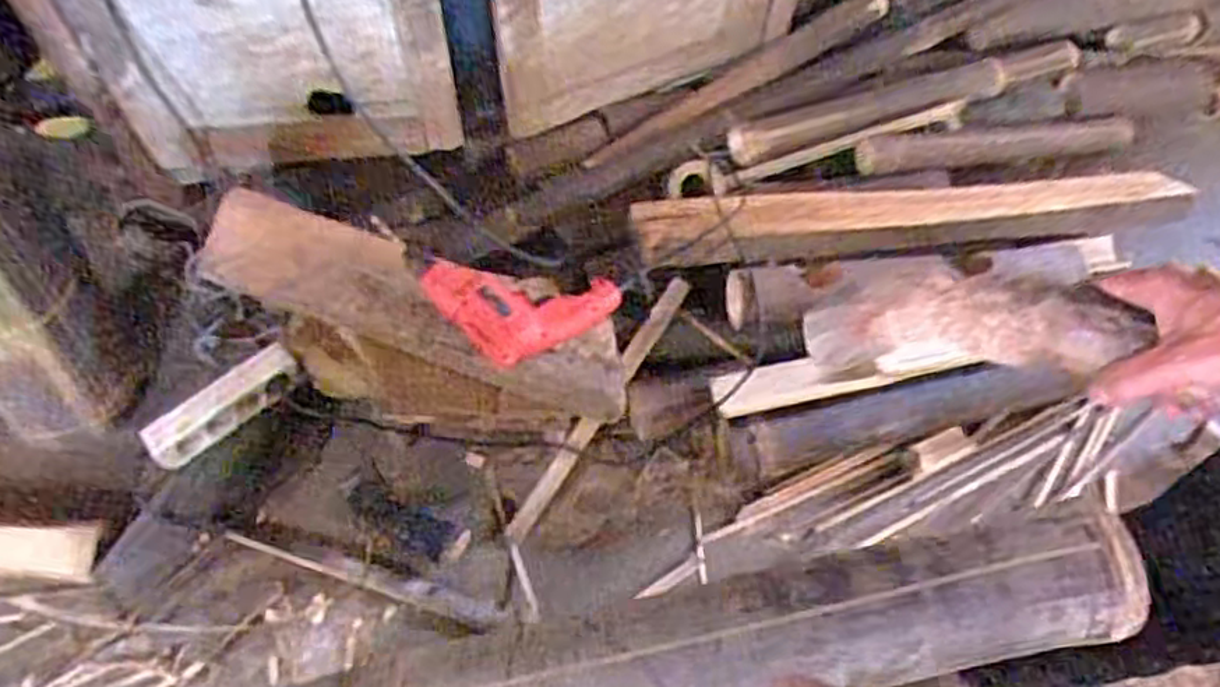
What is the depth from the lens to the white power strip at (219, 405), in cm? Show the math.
Opposite edges: (149, 457), (296, 359)
Physical size across the line of sight ~ 22.0 cm
Size in the image = sqrt((296 - 149)**2 + (457 - 359)**2) = 177 px
Focal length ~ 910 px
Depth = focal length * physical size / size in the image = 910 * 22.0 / 177 = 113.1 cm
